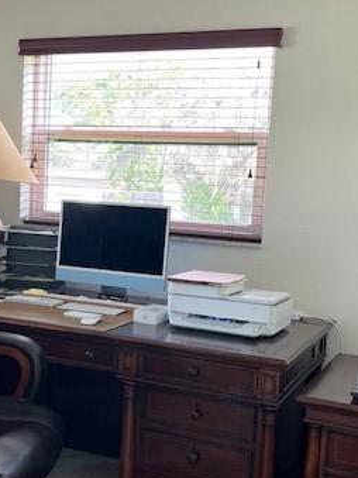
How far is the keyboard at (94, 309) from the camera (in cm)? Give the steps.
Edges: (62, 303), (126, 311)
Actual size ≈ 25.9 cm
Apparent size = √((126 - 62)² + (311 - 303)²) = 64 px
Focal length ≈ 690 px
Depth = focal length · actual size / apparent size = 690 · 25.9 / 64 = 279.2 cm
